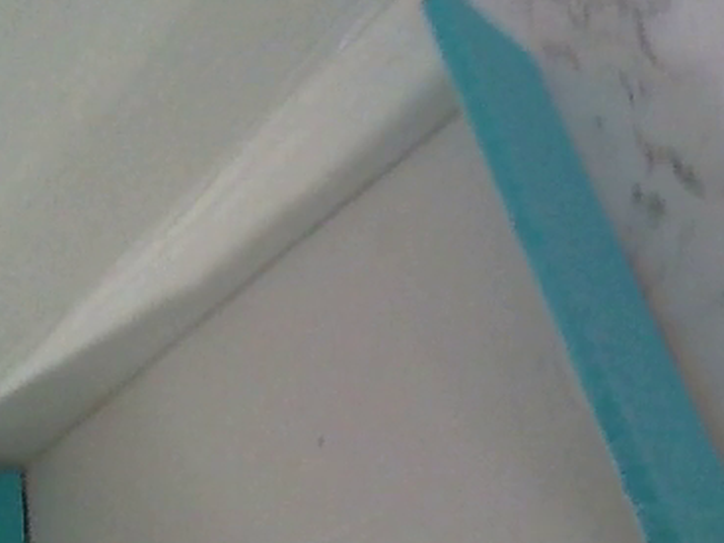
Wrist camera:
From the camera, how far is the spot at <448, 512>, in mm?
about 139 mm
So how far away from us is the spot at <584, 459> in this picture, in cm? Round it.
about 12 cm
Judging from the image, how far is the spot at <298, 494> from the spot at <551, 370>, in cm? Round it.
about 7 cm
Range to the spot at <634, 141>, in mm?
about 128 mm
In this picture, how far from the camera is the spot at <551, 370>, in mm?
about 130 mm
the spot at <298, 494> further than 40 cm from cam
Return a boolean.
false
